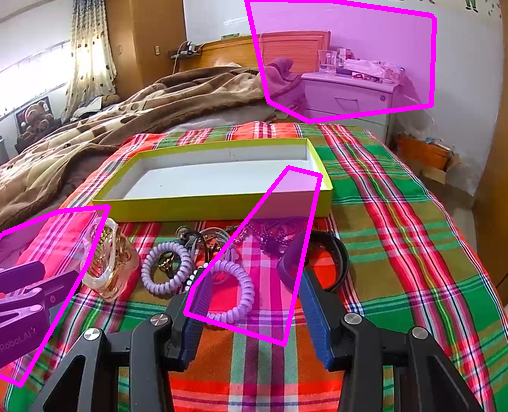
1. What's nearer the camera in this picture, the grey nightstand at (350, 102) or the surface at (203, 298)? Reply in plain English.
That's the surface at (203, 298).
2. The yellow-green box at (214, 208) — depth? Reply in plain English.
237 millimetres, roughly.
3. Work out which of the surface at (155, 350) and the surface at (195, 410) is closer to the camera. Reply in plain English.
The surface at (155, 350) is nearer.
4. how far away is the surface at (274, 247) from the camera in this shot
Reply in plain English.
I'd say 209 millimetres.
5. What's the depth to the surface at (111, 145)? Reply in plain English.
Looks like 572 millimetres.
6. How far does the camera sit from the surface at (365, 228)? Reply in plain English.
Close to 224 millimetres.
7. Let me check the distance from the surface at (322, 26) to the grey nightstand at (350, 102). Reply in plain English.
It comes to 760 millimetres.
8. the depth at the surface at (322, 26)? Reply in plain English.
About 1109 millimetres.
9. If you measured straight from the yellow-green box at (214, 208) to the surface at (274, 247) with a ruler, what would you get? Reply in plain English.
Roughly 75 millimetres in a straight line.
